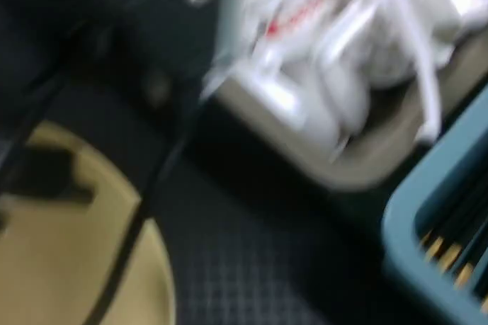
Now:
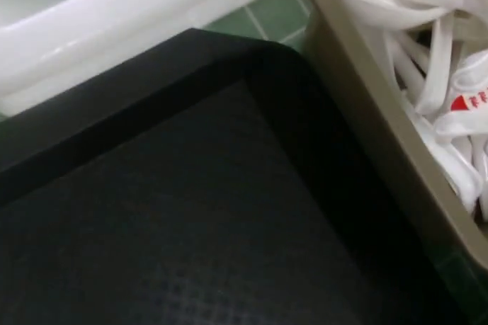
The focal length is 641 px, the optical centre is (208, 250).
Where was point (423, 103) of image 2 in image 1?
[240, 42]
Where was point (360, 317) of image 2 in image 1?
[264, 265]
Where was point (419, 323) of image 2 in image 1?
[327, 255]
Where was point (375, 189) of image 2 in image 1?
[248, 136]
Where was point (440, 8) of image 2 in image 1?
out of view
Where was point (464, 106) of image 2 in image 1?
[281, 31]
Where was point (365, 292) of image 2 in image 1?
[263, 240]
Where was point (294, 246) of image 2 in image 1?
[180, 216]
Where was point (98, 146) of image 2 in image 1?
out of view
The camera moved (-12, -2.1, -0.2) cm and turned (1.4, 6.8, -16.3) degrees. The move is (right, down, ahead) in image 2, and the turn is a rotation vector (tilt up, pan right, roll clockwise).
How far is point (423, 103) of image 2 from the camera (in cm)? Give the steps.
Same point in image 1: (240, 42)
Lens distortion: small
With the camera's turn undone = (240, 42) rotated by (-1.4, -6.8, 16.3) degrees = (219, 66)
Parallax in x = 219 - 423 = -204 px
Pixels from centre = 219 - 208 = 11 px
Depth = (focal length * move right - pixels from centre * move ahead) / parallax = (641 * (-12) - 11 * (-0.2)) / (-204) = (-7692 - (-2.2)) / (-204) = -7689.8 / (-204) = 37.7 cm
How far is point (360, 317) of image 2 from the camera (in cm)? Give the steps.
Same point in image 1: (264, 265)
Lens distortion: small
With the camera's turn undone = (264, 265) rotated by (-1.4, -6.8, 16.3) degrees = (180, 285)
Parallax in x = 180 - 360 = -180 px
Pixels from centre = 180 - 208 = -28 px
Depth = (focal length * move right - pixels from centre * move ahead) / parallax = (641 * (-12) - (-28) * (-0.2)) / (-180) = (-7692 - 5.6) / (-180) = -7697.6 / (-180) = 42.8 cm
